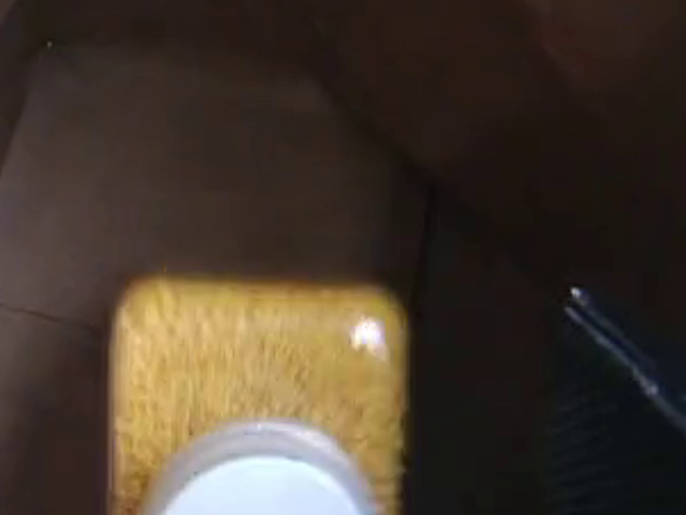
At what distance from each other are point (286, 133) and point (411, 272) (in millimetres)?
60

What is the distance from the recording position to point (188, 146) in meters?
0.36

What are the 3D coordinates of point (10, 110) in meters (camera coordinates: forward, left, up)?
(0.349, 0.106, 0.046)

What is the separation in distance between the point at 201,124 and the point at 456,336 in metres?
0.10

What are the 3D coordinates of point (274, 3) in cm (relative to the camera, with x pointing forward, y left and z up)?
(34.5, 2.1, 7.9)

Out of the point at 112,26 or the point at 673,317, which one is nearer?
the point at 673,317

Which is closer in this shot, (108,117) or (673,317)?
(673,317)

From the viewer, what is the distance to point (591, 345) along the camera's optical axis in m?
0.11

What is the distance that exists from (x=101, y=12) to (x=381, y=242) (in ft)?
0.38

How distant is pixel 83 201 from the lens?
353mm

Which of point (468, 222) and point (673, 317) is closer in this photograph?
point (673, 317)

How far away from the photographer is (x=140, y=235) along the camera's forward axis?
35.2cm

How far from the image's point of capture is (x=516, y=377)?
346 mm

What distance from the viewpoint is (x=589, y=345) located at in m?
0.11

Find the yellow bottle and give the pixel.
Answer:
(256, 402)

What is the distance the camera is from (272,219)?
35.8 centimetres

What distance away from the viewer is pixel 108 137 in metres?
0.36

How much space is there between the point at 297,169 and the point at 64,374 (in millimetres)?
97
